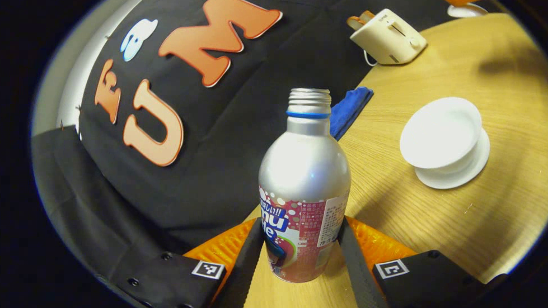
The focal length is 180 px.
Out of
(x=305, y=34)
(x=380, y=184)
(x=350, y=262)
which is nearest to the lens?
(x=350, y=262)

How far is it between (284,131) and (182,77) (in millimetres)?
416

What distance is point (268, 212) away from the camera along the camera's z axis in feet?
0.369

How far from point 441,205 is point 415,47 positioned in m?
0.441

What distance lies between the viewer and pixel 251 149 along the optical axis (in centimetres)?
59.4

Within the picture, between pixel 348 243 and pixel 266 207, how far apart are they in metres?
0.064

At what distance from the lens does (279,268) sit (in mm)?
127

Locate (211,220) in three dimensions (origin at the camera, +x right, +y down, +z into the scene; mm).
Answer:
(-273, 319, 682)

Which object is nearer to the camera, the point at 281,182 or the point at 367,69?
the point at 281,182

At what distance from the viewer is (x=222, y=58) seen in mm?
479

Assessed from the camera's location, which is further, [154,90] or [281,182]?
[154,90]

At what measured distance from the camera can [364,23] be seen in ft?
1.036

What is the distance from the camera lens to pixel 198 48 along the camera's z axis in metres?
0.461

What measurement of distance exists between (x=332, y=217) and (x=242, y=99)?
0.510m

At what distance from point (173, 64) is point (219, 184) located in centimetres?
52.8

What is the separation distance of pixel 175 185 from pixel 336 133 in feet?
2.053

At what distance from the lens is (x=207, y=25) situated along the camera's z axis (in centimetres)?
43.1

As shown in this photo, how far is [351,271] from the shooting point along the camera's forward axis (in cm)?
7.8

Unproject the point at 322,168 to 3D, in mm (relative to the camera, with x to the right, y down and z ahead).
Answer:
(26, 9, 95)

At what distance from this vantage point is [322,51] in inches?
19.71

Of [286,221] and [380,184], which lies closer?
[286,221]

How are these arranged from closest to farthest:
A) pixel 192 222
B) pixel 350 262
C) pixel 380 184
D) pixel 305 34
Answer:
1. pixel 350 262
2. pixel 380 184
3. pixel 305 34
4. pixel 192 222

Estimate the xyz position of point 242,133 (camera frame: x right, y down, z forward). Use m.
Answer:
(-0.103, -0.075, 0.572)
